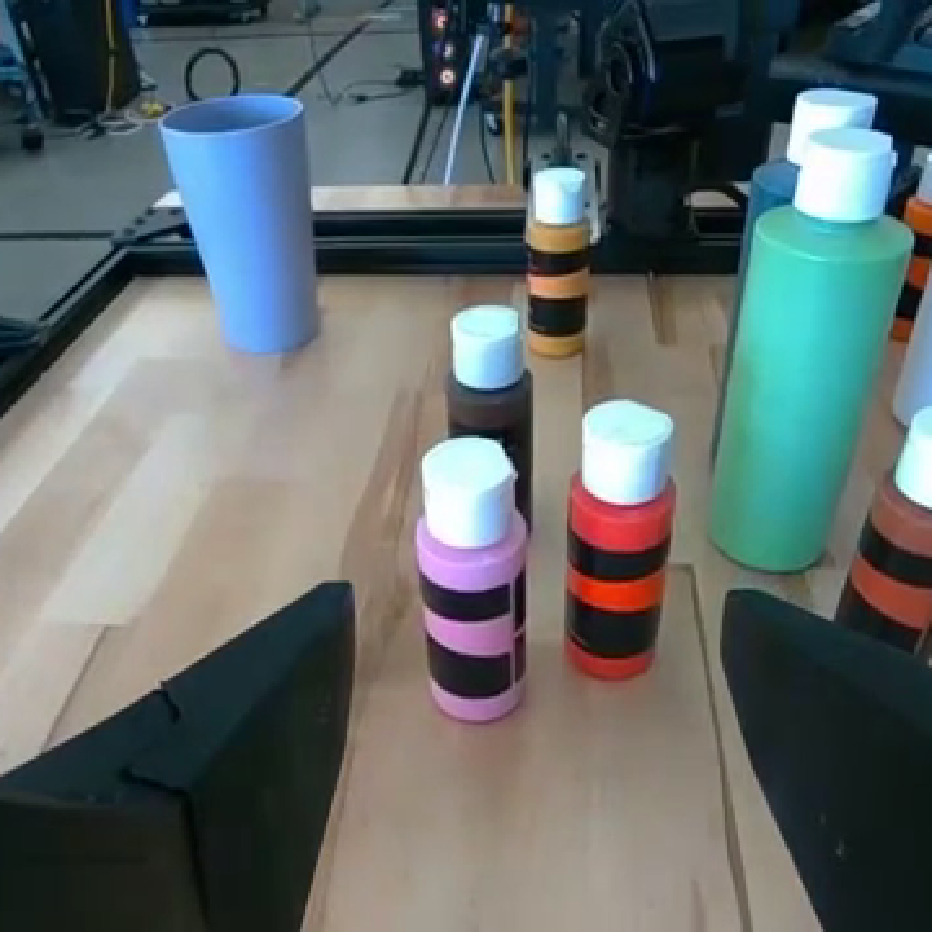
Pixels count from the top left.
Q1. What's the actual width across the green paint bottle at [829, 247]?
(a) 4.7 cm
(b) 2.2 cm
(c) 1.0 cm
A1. (a) 4.7 cm

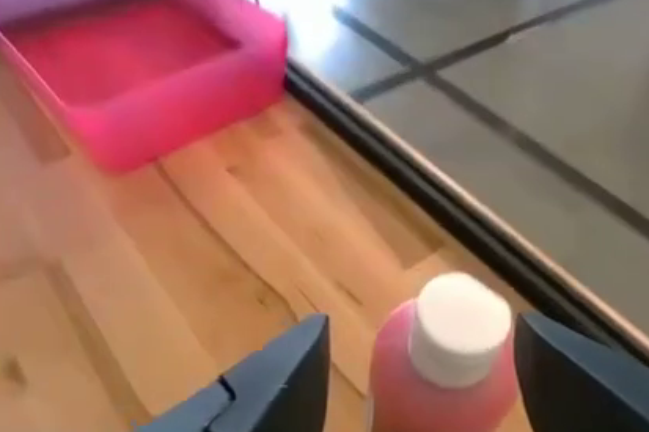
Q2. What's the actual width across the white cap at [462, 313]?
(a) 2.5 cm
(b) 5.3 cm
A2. (a) 2.5 cm

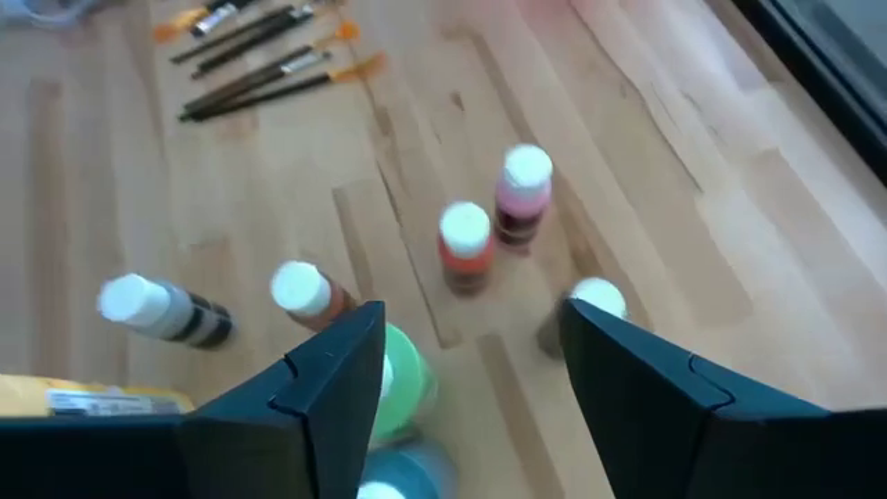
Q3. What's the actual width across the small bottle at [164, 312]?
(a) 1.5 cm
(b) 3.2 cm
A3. (b) 3.2 cm

